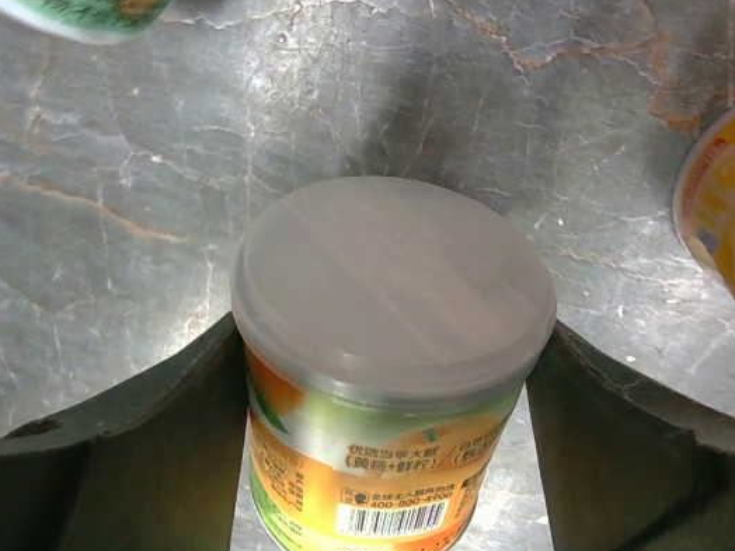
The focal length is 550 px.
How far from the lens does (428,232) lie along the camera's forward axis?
13.3 cm

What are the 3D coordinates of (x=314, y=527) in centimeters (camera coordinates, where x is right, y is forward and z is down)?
(-1.2, 13.2, 6.0)

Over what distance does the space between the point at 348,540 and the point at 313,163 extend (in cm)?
11.1

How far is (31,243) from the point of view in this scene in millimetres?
212

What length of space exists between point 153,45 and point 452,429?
142mm

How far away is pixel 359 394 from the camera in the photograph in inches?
4.02

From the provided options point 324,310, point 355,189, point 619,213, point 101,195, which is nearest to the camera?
point 324,310

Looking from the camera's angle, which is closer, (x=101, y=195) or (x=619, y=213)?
(x=619, y=213)

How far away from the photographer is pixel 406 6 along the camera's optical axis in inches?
5.93

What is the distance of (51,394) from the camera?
252 mm

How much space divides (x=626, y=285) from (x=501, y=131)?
0.070 meters

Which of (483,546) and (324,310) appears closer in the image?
(324,310)

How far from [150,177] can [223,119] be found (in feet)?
0.116

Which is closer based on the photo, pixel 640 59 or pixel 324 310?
pixel 324 310

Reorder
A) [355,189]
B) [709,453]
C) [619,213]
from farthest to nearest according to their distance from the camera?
[619,213], [355,189], [709,453]

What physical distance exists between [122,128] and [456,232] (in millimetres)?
119

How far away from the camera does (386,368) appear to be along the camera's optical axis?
0.102m

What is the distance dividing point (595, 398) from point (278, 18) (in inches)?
5.22

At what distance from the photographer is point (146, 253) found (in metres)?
0.206

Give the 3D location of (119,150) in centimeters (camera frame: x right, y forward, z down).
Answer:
(-8.3, 18.7, -4.2)

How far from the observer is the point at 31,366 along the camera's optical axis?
24.5 centimetres

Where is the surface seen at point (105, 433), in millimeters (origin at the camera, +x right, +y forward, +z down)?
(-34, 74, 21)

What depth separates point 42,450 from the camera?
0.063m
